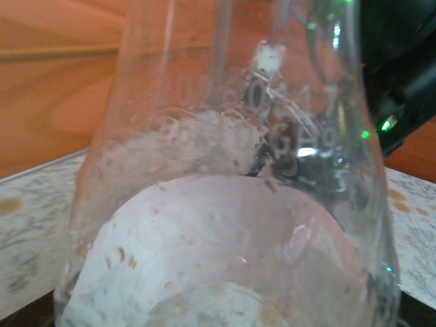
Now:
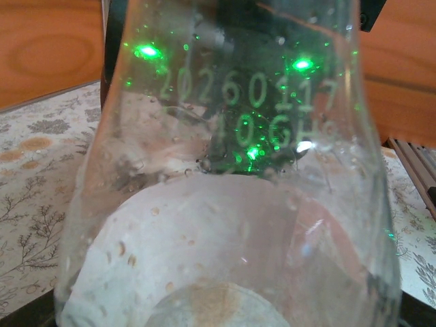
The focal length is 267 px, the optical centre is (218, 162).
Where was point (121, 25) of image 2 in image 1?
moved
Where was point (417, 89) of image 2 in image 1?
out of view
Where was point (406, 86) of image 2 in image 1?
out of view
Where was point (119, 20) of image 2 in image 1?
moved
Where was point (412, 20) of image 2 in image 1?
out of view
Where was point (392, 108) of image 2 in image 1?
out of view
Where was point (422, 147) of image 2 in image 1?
out of view
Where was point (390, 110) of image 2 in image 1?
out of view
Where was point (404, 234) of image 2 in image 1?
out of view
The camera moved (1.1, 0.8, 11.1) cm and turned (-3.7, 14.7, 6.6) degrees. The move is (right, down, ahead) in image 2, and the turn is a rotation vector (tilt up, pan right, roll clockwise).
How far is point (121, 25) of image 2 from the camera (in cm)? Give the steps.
Same point in image 1: it moved, so can't triangulate
Depth ≈ 11.8 cm
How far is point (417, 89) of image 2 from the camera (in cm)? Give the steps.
Same point in image 1: out of view, so can't triangulate
Depth ≈ 56.1 cm
